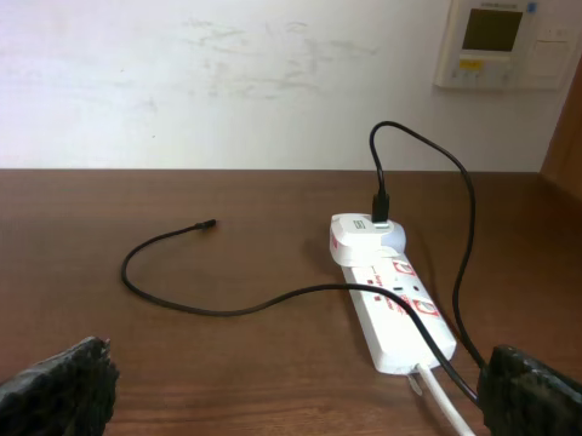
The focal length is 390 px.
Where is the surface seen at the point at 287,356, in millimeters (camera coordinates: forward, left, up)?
(307, 2, -108)

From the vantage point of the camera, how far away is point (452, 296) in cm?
37.7

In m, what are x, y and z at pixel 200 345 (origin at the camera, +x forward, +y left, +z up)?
(0.312, 0.071, -0.101)

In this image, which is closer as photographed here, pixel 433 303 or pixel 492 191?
pixel 433 303

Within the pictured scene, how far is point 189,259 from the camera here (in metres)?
0.41

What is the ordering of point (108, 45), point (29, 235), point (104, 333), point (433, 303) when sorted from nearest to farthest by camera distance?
point (104, 333) < point (433, 303) < point (29, 235) < point (108, 45)

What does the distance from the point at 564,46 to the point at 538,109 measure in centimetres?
9.7

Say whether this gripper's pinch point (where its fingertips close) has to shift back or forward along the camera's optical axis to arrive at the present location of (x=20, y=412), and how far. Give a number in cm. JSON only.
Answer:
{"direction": "back", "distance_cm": 2.8}

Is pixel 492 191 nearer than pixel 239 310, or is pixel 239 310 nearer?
pixel 239 310

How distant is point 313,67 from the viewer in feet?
1.82

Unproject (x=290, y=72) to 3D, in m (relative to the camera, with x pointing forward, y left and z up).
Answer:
(0.554, 0.000, 0.206)

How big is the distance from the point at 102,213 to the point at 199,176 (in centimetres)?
15.4

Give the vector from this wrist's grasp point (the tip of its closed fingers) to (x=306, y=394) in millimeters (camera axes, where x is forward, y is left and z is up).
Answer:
(184, -9, -90)

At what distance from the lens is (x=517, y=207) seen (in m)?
0.56

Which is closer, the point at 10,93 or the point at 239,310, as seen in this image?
the point at 239,310

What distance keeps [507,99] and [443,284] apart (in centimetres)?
38.6

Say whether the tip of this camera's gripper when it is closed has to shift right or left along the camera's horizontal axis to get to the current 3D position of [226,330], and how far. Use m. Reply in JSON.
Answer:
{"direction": "left", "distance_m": 0.056}

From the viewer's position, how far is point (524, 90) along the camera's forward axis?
610 millimetres

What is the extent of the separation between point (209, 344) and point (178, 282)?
85 mm

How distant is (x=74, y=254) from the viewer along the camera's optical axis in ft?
1.33

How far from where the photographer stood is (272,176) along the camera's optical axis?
60.6 centimetres

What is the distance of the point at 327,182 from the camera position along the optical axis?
1.953ft

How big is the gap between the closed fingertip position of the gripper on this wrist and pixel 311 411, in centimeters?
19.9

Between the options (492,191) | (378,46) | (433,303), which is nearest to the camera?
(433,303)

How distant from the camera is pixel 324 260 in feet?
1.37

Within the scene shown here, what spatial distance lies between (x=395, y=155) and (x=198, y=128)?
315 millimetres

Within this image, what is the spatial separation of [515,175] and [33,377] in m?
0.76
